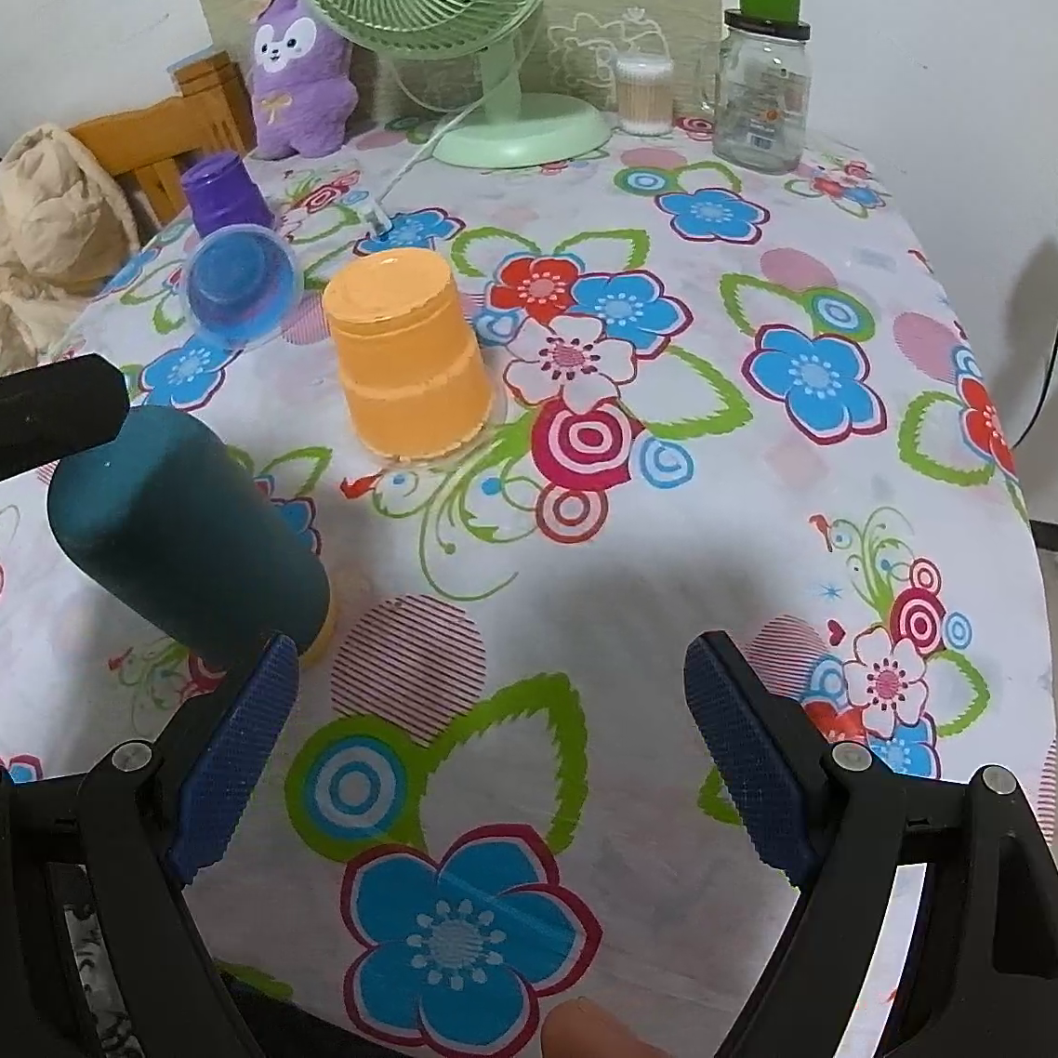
Operator: Where along the depth axis is the orange cup near x=414, y=380, counting from the camera?
Robot: 22.0 cm
Operator: Pick the farther one: the purple cup near x=223, y=195 or the purple plush near x=306, y=95.
Robot: The purple plush
Operator: Compute the real length of the orange cup near x=414, y=380.
Robot: 9.0 cm
Operator: Is the orange cup near x=414, y=380's width bigger than 10 cm? True or false?
Robot: False
